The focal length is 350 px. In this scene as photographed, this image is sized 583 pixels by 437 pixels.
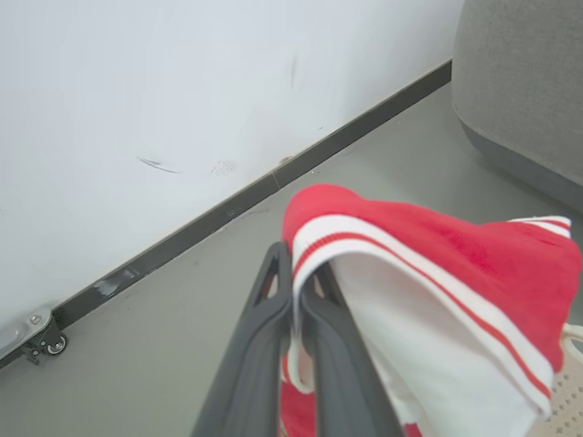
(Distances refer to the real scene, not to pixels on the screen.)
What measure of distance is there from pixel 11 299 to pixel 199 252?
312 mm

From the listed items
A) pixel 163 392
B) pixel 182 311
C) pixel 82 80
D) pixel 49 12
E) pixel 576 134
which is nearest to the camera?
pixel 576 134

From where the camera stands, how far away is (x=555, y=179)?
39.6 cm

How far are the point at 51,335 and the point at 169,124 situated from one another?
42.2 centimetres

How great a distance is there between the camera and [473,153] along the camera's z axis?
60.4 centimetres

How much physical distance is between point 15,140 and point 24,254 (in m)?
0.195

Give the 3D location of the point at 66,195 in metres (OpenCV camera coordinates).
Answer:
(-0.339, -0.034, 0.534)

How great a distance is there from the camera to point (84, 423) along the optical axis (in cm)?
53.4

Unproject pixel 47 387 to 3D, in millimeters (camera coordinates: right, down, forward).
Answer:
(-406, 284, 596)

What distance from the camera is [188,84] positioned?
20.41 inches

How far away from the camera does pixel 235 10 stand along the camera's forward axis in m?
0.484

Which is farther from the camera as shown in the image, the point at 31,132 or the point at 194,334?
the point at 194,334

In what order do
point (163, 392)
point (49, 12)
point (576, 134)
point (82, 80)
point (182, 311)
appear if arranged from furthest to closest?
point (182, 311), point (163, 392), point (82, 80), point (49, 12), point (576, 134)

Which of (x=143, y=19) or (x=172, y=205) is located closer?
(x=143, y=19)

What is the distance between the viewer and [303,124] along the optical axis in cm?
65.4

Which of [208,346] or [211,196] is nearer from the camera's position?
[208,346]

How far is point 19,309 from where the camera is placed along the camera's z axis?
0.607m

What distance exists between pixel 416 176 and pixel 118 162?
0.491 metres

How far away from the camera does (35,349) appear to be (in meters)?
0.606

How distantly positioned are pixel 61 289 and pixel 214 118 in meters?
0.404

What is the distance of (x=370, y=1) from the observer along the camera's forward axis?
0.565 metres

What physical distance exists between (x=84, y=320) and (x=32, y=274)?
0.431ft

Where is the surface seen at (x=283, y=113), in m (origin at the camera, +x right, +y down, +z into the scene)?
(-0.013, -0.187, 0.621)
